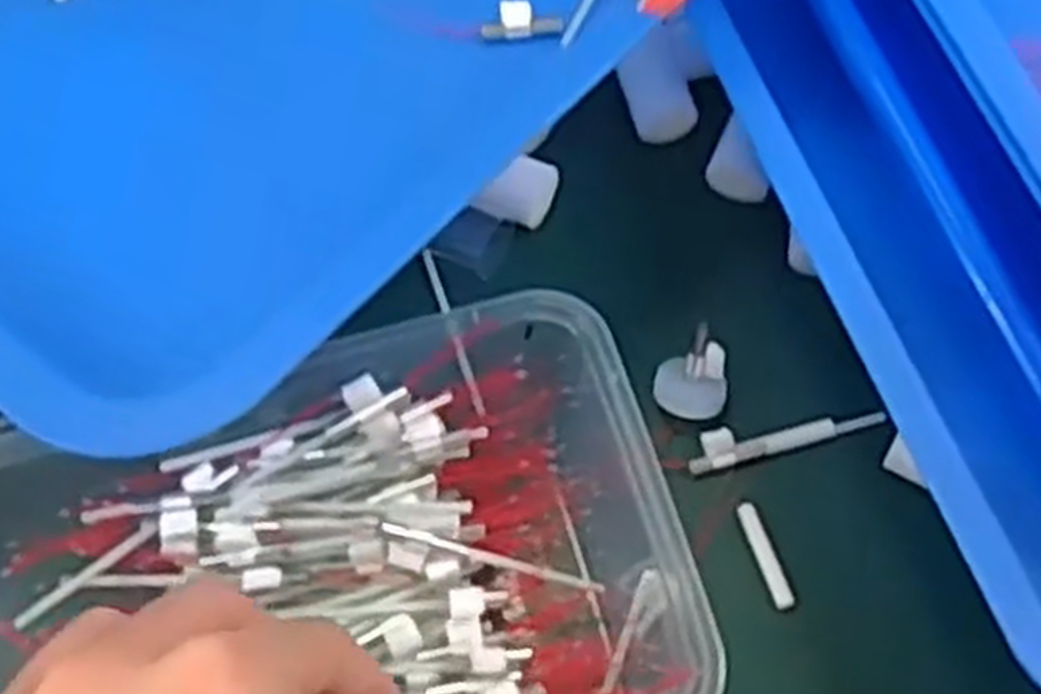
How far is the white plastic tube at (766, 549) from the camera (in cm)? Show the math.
Edges: (742, 502), (788, 612)
Physical size ≈ 3.3 cm
Apparent size = √((788 - 742)² + (612 - 502)²) = 119 px
Focal length ≈ 1250 px
Distance = focal length · physical size / apparent size = 1250 · 3.3 / 119 = 34.7 cm
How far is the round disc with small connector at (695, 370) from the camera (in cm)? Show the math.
Edges: (705, 323), (704, 425)
Physical size ≈ 3.0 cm
Apparent size = √((705 - 704)² + (425 - 323)²) = 102 px
Distance = focal length · physical size / apparent size = 1250 · 3.0 / 102 = 36.8 cm
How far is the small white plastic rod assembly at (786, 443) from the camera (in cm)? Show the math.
Edges: (685, 462), (886, 421)
Physical size ≈ 6.0 cm
Apparent size = √((886 - 685)² + (462 - 421)²) = 205 px
Distance = focal length · physical size / apparent size = 1250 · 6.0 / 205 = 36.6 cm
